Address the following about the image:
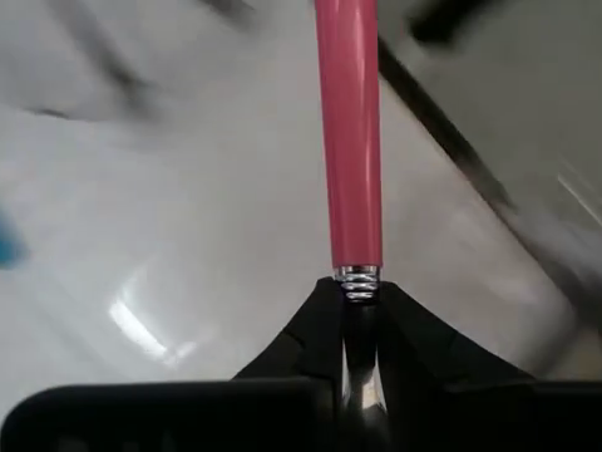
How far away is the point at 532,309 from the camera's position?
345mm

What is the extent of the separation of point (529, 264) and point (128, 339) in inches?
13.25

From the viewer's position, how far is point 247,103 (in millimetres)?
334

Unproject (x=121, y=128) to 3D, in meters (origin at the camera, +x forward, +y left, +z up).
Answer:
(0.320, 0.139, 0.075)

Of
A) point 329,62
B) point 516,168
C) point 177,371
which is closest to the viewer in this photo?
point 329,62

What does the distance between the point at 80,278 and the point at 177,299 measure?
71mm

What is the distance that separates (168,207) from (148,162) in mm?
38

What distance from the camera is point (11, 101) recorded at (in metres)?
0.311

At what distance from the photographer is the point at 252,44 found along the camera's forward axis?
34.0 centimetres

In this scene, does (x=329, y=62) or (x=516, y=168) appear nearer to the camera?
(x=329, y=62)

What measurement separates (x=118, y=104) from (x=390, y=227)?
23.8 cm

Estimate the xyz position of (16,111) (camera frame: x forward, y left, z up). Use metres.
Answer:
(0.311, 0.212, 0.085)

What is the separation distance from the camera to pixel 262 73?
33.8cm

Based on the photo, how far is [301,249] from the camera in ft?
1.075

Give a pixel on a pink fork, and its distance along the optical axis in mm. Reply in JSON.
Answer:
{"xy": [348, 138], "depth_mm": 99}

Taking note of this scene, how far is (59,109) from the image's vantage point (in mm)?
315

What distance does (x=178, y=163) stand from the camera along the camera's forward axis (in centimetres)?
32.3

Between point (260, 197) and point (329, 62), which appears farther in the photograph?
point (260, 197)
